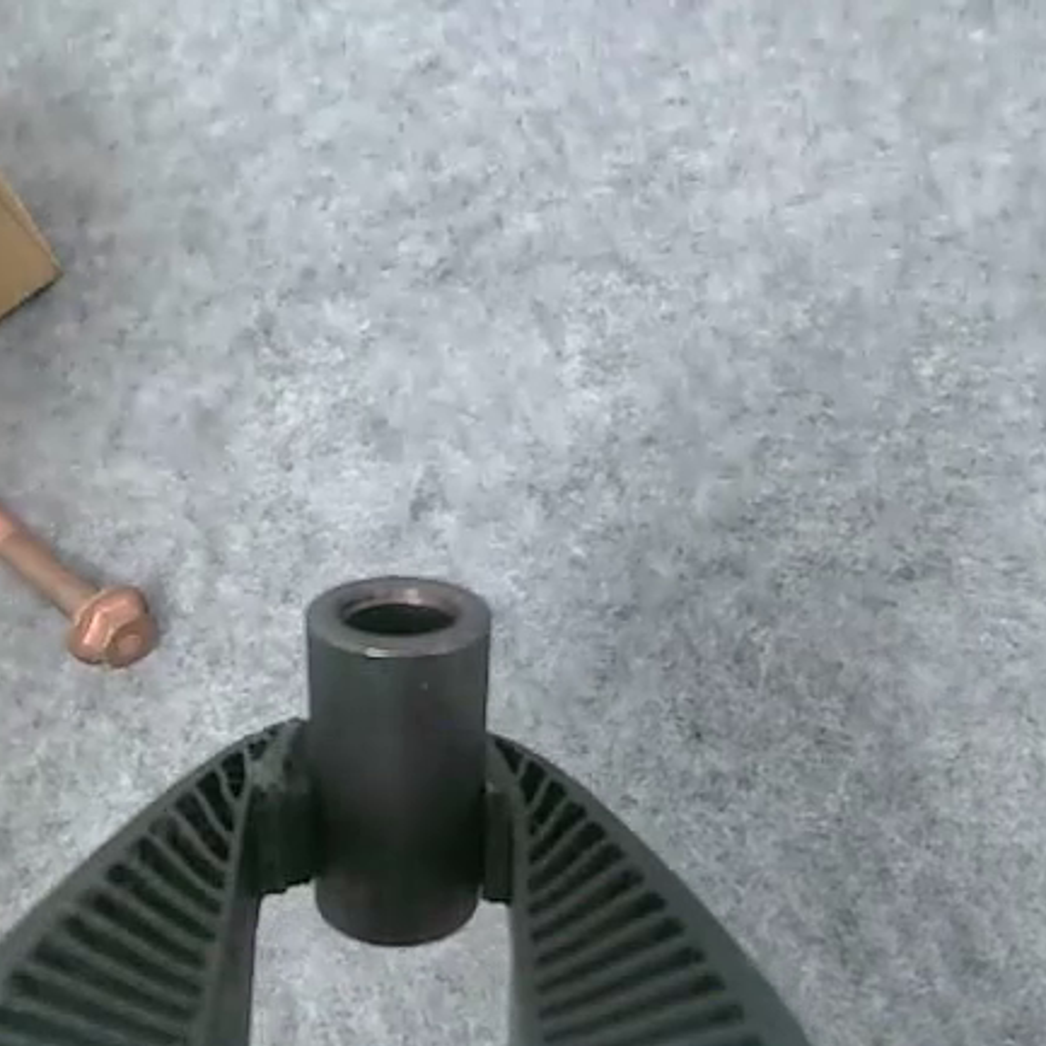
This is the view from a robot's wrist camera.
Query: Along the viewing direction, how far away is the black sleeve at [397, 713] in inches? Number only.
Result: 3.9
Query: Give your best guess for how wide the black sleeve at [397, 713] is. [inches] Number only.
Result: 0.7
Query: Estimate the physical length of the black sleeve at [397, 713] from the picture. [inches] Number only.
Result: 1.6
